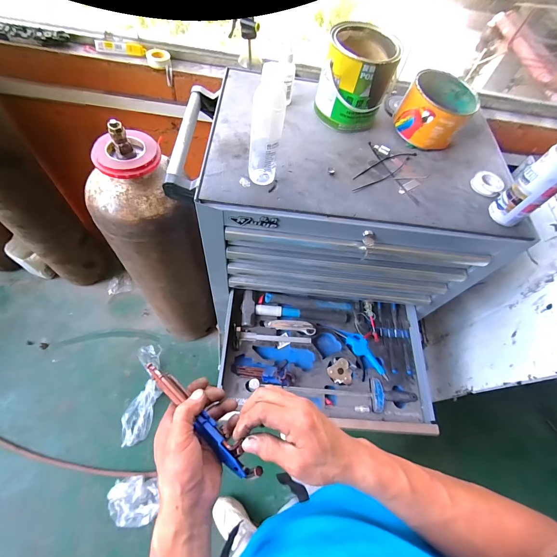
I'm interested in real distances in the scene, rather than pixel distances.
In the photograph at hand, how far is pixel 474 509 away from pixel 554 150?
618 mm

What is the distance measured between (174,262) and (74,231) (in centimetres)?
69.1

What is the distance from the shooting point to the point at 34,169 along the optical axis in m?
1.03

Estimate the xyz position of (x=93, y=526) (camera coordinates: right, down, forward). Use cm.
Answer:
(-73.0, 98.1, 116.7)

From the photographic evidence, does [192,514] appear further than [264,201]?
No

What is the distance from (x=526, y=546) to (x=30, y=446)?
164.6 centimetres

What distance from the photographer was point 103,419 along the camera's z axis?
1.28 meters

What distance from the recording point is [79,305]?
1548mm

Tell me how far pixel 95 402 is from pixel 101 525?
1.521 feet

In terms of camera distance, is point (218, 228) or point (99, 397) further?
point (99, 397)

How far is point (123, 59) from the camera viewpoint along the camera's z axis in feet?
2.78

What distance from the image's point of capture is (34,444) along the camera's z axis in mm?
1237

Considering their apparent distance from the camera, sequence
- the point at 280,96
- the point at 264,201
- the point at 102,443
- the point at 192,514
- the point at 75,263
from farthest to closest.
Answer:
the point at 75,263
the point at 102,443
the point at 264,201
the point at 280,96
the point at 192,514

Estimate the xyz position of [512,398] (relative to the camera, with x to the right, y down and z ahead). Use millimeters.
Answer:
(1205, 619, 1521)

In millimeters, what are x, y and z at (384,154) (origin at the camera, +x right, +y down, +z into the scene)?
(255, -296, 708)

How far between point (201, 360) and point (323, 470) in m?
1.25

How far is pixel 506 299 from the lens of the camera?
1082mm

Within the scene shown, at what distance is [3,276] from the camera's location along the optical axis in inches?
62.54

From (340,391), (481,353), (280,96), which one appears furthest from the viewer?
(481,353)

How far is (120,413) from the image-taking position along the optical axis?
1299mm

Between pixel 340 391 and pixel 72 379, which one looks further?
pixel 72 379

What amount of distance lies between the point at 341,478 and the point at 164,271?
73.7 centimetres

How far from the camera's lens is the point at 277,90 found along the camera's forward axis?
465mm
